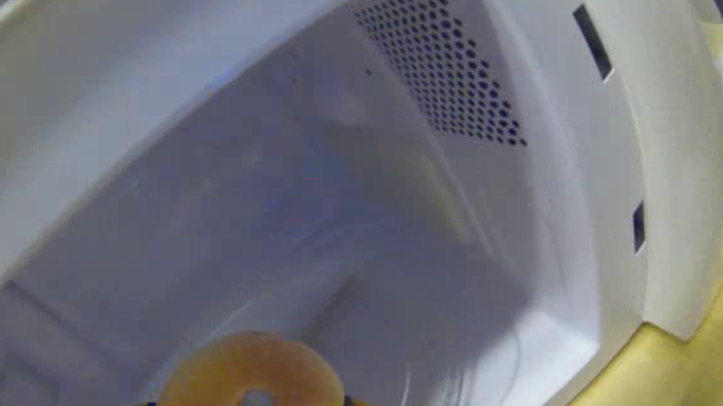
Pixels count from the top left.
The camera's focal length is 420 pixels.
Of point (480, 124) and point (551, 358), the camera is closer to point (480, 124).
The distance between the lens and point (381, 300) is 266 millimeters.
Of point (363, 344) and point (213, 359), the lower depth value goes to point (213, 359).
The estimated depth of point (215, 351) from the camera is 119 millimeters.
